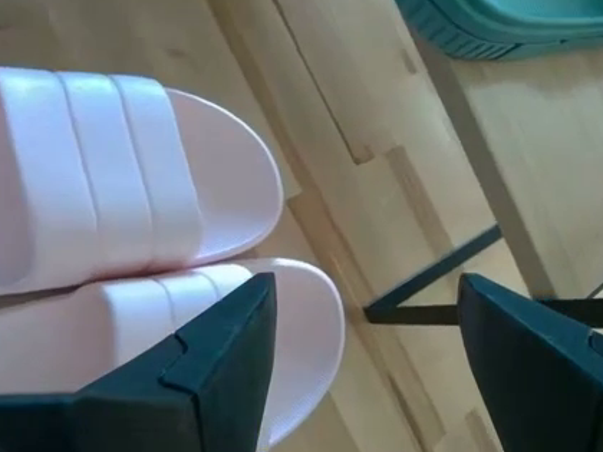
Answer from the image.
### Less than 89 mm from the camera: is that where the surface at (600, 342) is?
yes

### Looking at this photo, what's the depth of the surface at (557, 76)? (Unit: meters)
0.182

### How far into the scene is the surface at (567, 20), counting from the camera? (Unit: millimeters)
151

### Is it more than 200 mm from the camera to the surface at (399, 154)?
yes

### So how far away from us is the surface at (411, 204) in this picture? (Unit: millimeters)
325

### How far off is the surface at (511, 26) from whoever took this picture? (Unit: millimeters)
143

